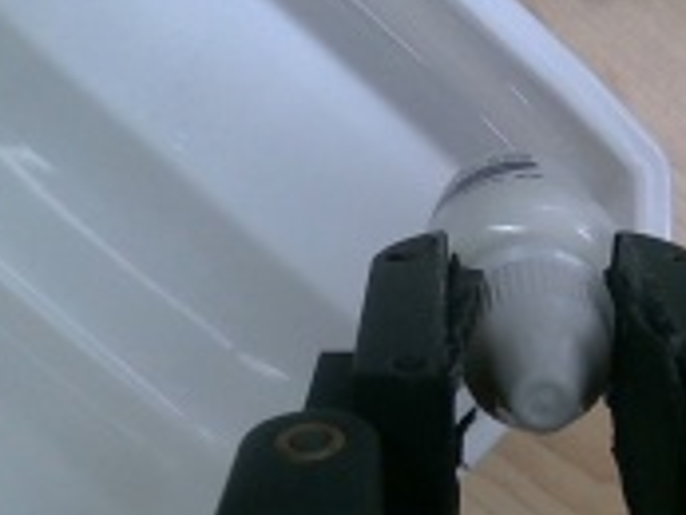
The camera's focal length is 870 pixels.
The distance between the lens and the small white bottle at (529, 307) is 97 mm.
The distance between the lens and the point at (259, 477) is 69 mm.
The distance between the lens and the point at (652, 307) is 87 mm.
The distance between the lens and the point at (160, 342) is 315 mm.
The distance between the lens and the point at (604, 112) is 153 mm.
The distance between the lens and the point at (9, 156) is 314 mm.
